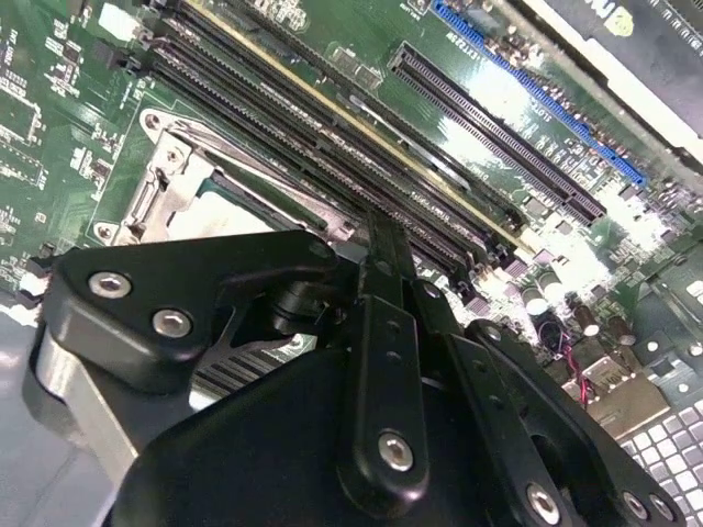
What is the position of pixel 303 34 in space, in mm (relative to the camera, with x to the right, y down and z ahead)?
(-15, -73, 139)

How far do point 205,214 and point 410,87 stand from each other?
0.09m

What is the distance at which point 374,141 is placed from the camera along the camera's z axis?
152mm

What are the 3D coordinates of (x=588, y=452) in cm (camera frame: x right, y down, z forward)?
(4.8, 3.8, 8.6)

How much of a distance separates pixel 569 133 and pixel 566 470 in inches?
4.30

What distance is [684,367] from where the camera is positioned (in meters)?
0.16

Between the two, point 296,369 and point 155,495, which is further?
point 296,369

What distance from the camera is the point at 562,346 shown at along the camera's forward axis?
0.564 feet

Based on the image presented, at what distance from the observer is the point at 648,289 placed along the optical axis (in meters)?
0.18

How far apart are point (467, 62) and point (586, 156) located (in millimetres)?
54

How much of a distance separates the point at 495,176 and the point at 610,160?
1.46 inches

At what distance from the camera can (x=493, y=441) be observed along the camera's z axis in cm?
7.3

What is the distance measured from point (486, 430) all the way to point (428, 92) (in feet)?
0.33

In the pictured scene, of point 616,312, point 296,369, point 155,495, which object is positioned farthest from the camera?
point 616,312

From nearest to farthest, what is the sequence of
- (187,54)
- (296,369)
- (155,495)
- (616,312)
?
(155,495) < (296,369) < (187,54) < (616,312)

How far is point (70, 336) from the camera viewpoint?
67 mm

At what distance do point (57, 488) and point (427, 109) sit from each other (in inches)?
7.83

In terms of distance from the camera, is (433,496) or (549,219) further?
(549,219)

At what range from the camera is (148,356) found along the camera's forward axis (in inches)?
2.57

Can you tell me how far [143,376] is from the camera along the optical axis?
6.7 centimetres

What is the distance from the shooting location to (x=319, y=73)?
0.466 feet

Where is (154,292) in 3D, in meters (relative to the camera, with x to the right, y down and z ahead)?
(-0.034, 0.005, 0.075)

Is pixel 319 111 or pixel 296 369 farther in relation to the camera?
pixel 319 111
